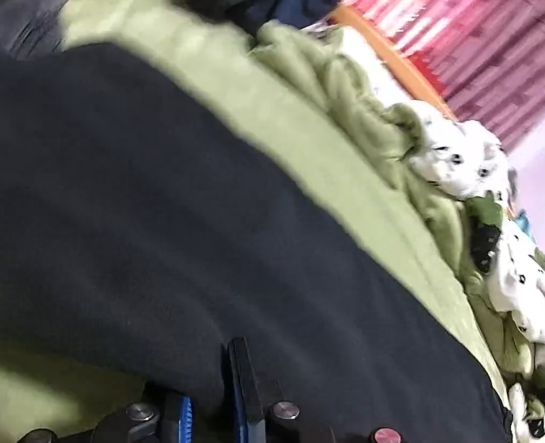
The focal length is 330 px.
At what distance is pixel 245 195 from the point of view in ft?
0.809

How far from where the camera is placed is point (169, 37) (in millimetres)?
410

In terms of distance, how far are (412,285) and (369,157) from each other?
0.325 metres

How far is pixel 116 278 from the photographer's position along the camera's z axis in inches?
4.65

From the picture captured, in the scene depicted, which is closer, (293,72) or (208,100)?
(208,100)

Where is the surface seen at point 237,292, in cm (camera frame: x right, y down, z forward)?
(-1.7, 3.4, 15.9)

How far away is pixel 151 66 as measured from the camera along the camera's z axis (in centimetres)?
25.7

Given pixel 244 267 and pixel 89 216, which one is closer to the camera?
pixel 89 216

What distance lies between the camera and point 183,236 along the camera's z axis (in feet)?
0.514

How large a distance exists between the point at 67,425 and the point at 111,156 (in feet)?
0.416

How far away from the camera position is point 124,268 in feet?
0.404

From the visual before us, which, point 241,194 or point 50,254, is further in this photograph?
point 241,194

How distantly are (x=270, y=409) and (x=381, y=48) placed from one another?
0.990 m

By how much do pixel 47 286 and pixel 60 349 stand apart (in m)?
0.024

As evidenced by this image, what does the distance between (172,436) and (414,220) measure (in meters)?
0.706

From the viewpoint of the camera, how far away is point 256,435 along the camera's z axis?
0.067m

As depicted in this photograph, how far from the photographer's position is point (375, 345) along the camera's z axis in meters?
0.266

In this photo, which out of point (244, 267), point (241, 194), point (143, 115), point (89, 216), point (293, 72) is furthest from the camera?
point (293, 72)

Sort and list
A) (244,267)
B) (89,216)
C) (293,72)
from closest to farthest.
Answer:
1. (89,216)
2. (244,267)
3. (293,72)

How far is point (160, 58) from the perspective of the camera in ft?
1.122

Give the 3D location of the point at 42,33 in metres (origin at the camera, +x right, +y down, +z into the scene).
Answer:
(-0.187, -0.176, 0.206)

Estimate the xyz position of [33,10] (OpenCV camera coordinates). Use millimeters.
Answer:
(-190, -197, 190)

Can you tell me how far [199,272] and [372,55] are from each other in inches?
34.51
